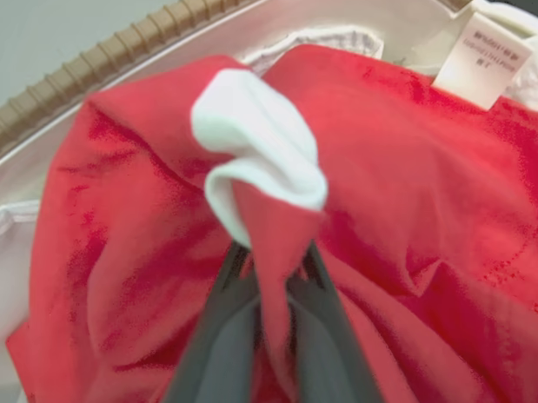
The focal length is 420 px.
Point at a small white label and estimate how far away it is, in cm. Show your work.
Position in the image: (490, 51)
Edges: (454, 48), (511, 81)
Apparent size = √((511 − 454)² + (81 − 48)²) = 66 px
Physical size ≈ 2.6 cm
Distance = focal length × physical size / apparent size = 420 × 2.6 / 66 = 16.5 cm
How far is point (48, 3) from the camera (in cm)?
29.2
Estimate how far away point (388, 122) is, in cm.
15.3
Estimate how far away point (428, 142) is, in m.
0.15
